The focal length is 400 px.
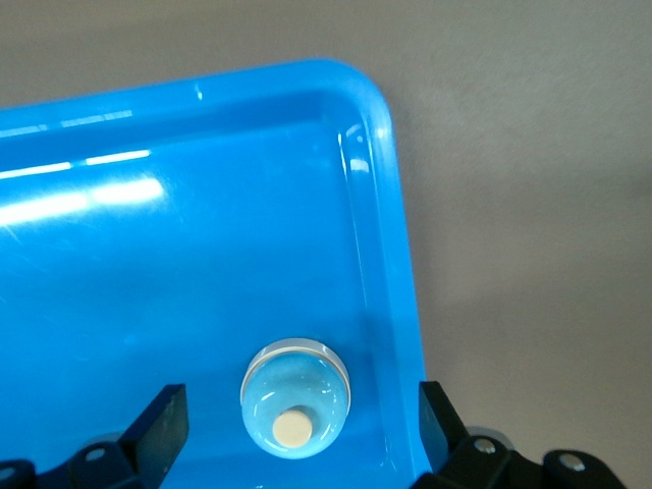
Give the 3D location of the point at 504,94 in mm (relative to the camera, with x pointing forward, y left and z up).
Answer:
(220, -99, 85)

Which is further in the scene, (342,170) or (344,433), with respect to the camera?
(344,433)

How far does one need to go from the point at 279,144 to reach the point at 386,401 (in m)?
0.160

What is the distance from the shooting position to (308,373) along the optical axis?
211mm

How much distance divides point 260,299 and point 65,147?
13.2 centimetres

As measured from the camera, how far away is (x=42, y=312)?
230 millimetres

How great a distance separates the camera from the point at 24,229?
8.80 inches

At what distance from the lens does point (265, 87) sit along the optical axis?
0.186 metres

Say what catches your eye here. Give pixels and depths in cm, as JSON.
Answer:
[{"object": "light blue bell", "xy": [294, 411], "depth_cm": 20.1}]

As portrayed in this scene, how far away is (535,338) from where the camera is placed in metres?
0.240

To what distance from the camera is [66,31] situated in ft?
0.695

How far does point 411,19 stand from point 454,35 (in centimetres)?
2.6

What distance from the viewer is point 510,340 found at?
0.240 m

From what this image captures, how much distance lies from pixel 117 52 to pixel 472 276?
23.7 centimetres

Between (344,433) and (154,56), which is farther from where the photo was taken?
(344,433)

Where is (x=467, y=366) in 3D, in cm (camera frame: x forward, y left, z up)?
(24.2, -8.5, -7.4)

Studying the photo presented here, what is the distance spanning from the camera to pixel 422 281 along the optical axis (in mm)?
234
